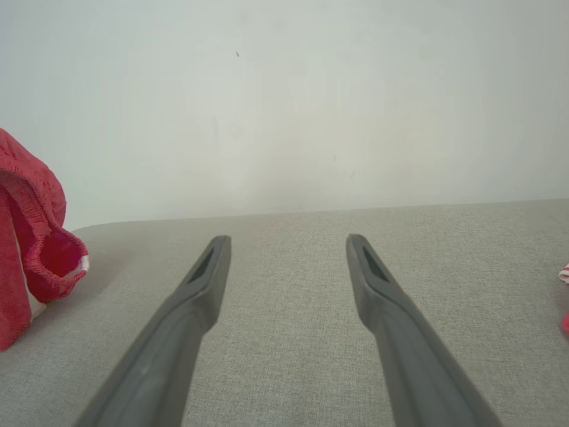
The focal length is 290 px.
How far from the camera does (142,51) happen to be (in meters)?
0.550

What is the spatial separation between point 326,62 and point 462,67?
21.0cm

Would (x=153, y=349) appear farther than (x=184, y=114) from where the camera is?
No

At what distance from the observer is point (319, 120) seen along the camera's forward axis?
0.521 metres

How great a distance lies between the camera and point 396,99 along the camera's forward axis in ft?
1.545

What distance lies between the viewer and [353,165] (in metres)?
0.543

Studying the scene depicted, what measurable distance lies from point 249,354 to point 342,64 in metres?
0.444

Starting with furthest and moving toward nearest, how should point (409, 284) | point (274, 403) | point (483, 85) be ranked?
point (483, 85), point (409, 284), point (274, 403)

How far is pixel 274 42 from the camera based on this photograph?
0.482m

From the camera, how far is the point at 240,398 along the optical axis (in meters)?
0.204

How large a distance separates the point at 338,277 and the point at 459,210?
0.680ft

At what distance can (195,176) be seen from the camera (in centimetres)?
64.9

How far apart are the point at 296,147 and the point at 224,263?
0.482 metres

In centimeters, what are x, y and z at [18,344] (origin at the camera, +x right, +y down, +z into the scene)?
(-27.5, 13.5, 30.0)

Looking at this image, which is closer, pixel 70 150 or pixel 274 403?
pixel 274 403

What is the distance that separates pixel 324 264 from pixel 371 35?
0.366 meters

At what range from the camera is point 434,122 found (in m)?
0.471

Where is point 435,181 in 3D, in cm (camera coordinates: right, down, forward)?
(27.4, -5.8, 51.5)

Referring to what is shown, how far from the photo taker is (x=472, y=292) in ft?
0.782

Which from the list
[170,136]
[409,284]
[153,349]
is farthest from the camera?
[170,136]

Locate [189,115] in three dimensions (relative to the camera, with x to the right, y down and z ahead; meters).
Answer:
(-0.188, -0.194, 0.586)

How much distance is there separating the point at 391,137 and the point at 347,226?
8.64 inches

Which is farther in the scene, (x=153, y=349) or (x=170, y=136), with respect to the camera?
(x=170, y=136)
